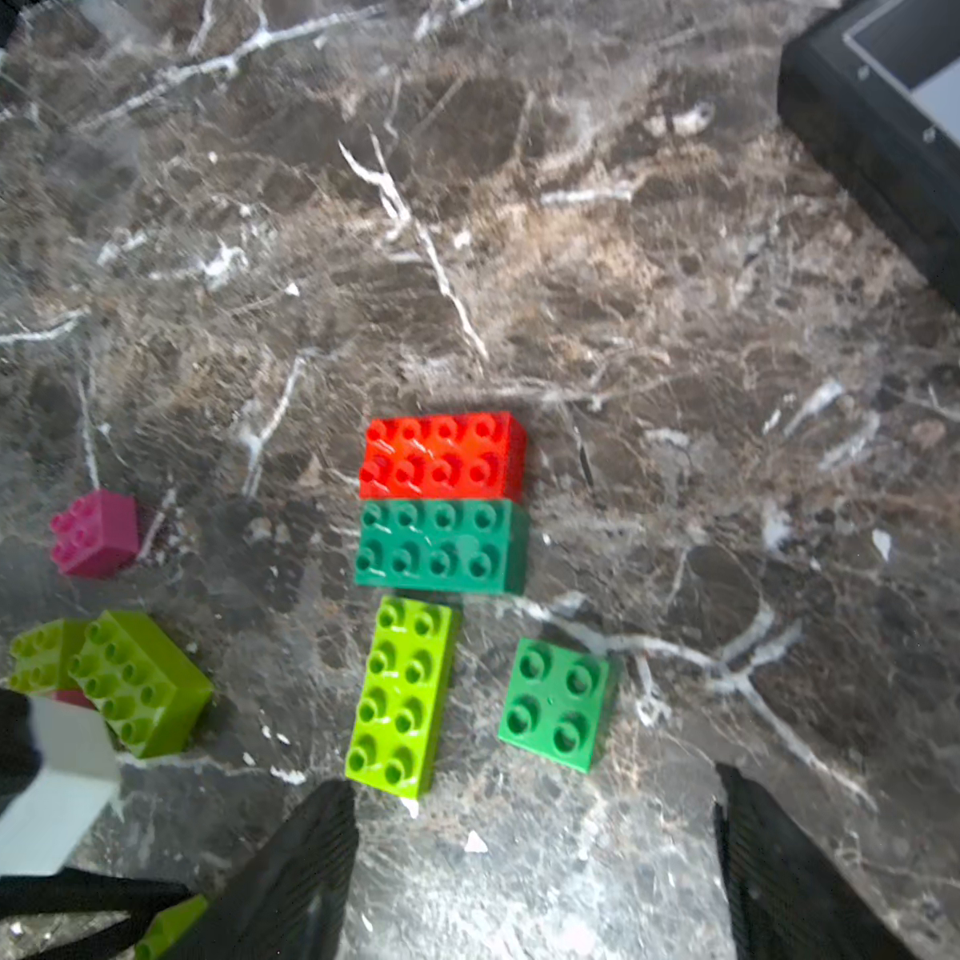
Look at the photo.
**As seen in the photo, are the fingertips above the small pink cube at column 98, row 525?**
No.

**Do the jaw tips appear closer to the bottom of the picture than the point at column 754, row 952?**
No.

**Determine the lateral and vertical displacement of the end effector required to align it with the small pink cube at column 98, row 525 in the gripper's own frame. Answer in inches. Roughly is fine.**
The in-plane displacement from the gripper axis to the small pink cube at column 98, row 525 amounts to 9 in to the left and 2 in down.

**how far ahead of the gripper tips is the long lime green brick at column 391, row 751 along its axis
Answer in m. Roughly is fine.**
About 0.07 m, forward only.

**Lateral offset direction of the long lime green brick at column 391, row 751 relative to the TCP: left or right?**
From what I can see, left.

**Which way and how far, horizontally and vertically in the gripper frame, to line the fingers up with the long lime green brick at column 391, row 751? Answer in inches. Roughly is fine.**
It's 2 in to the left and 3 in down.

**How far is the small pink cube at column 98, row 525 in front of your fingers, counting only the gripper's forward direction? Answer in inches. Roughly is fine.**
Around 7 in to go.

